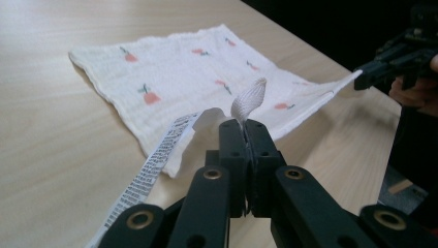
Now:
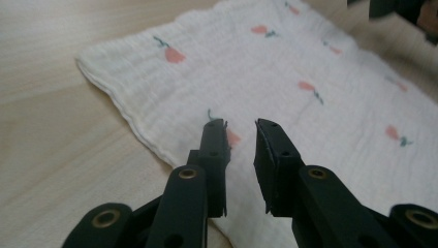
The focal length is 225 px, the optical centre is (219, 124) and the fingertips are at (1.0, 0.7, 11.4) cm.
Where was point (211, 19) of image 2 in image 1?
[162, 42]
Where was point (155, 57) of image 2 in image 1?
[118, 57]
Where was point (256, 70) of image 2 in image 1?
[186, 71]
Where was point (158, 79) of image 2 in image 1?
[117, 67]
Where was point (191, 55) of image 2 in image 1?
[143, 59]
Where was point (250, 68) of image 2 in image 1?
[182, 70]
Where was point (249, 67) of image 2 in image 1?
[182, 69]
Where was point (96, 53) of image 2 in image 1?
[81, 50]
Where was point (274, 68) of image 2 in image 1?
[200, 71]
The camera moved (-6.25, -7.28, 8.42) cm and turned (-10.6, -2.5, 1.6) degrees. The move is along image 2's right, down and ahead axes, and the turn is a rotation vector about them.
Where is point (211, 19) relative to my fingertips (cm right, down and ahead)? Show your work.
In image 1: (162, 42)
Lens distortion: small
Without the rotation = (162, 42) rotated by (10.6, 2.5, -1.6) degrees = (165, -6)
Disparity in x = 165 - 211 = -46 px
Pixels from centre = 165 - 219 = -54 px
Depth = (focal length × move right - pixels from centre × move ahead) / disparity = (225 × (-6.25) - (-54) × 8.42) / (-46) = (-1406.25 - (-454.68)) / (-46) = -951.57 / (-46) = 20.7 cm
Right of the camera = (x - centre x) × depth / focal length = (211 - 219) × 20.7 / 225 = -0.7 cm
Down from the camera = (y - centre y) × depth / focal length = (19 - 124) × 20.7 / 225 = -9.7 cm
Offset = (right, down, depth) - fingertips = (-0.7, -9.7, 20.7) - (1.0, 0.7, 11.4) = (-1.7, -10.4, 9.3) cm
Between the fingers? no
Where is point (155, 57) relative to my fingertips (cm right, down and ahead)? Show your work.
In image 1: (118, 57)
Lens distortion: small
Without the rotation = (118, 57) rotated by (10.6, 2.5, -1.6) degrees = (120, 13)
Disparity in y = 13 - 57 = -44 px
Pixels from centre = 13 - 124 = -111 px
Depth = (focal length × move down - pixels from centre × move ahead) / disparity = (225 × (-7.28) - (-111) × 8.42) / (-44) = (-1638 - (-934.62)) / (-44) = -703.38 / (-44) = 16.0 cm
Right of the camera = (x - centre x) × depth / focal length = (155 - 219) × 16.0 / 225 = -4.6 cm
Down from the camera = (y - centre y) × depth / focal length = (57 - 124) × 16.0 / 225 = -4.8 cm
Offset = (right, down, depth) - fingertips = (-4.6, -4.8, 16.0) - (1.0, 0.7, 11.4) = (-5.6, -5.5, 4.6) cm
Between the fingers? no
